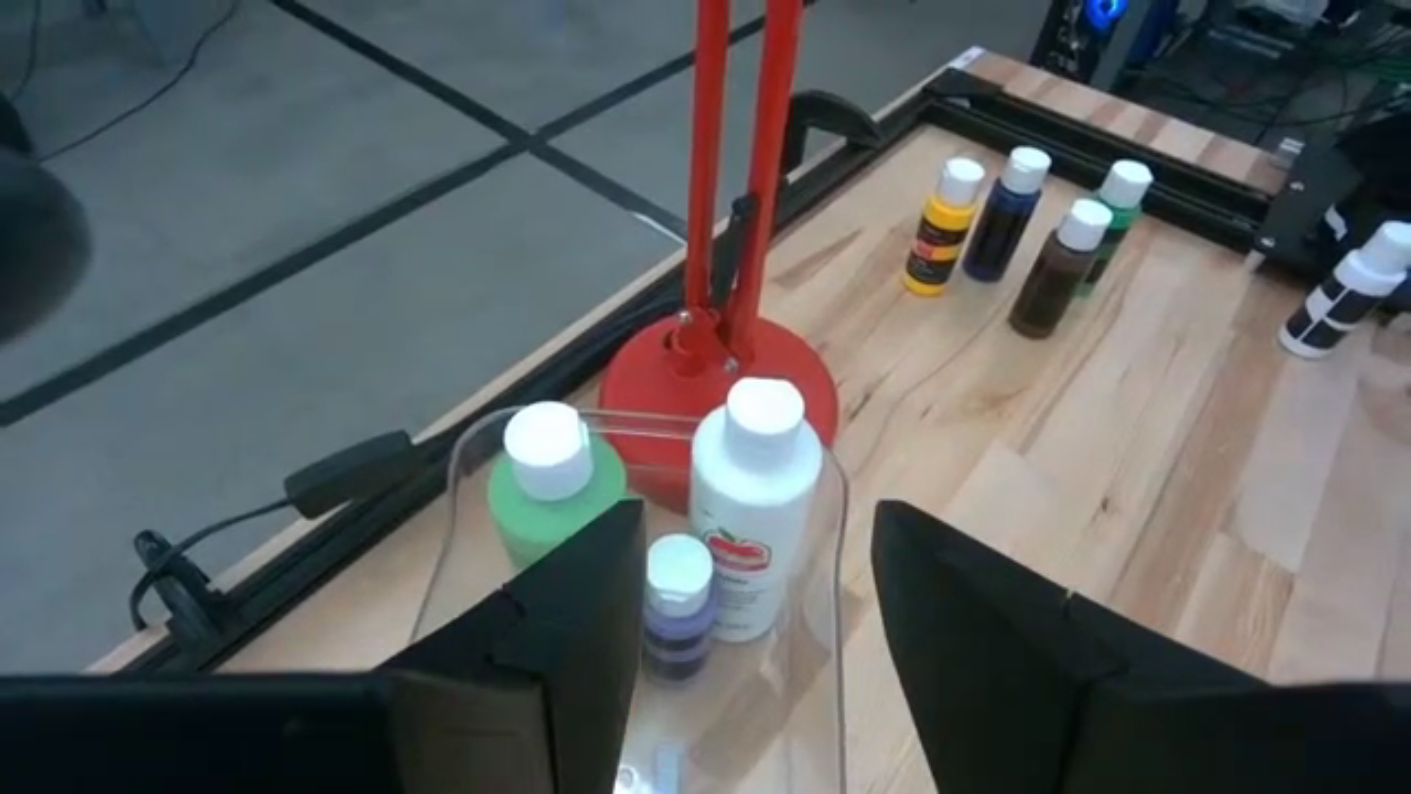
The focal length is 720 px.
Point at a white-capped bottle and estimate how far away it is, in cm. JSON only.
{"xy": [757, 448], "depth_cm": 25.0}
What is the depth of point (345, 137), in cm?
218.3
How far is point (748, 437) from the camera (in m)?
0.248
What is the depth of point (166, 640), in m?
0.333
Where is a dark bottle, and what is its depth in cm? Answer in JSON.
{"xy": [1065, 256], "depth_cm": 46.5}
